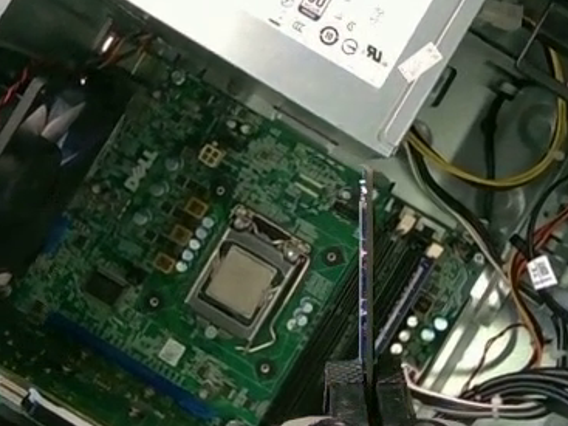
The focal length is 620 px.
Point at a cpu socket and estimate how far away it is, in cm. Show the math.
Pixel: (256, 265)
Edges: (221, 329), (276, 227)
Apparent size = sqrt((276 - 221)^2 + (329 - 227)^2) = 116 px
Physical size ≈ 6.6 cm
Depth = focal length * physical size / apparent size = 620 * 6.6 / 116 = 35.3 cm
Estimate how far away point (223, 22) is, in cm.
21.8
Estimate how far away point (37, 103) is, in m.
0.23
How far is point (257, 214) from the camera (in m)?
0.35
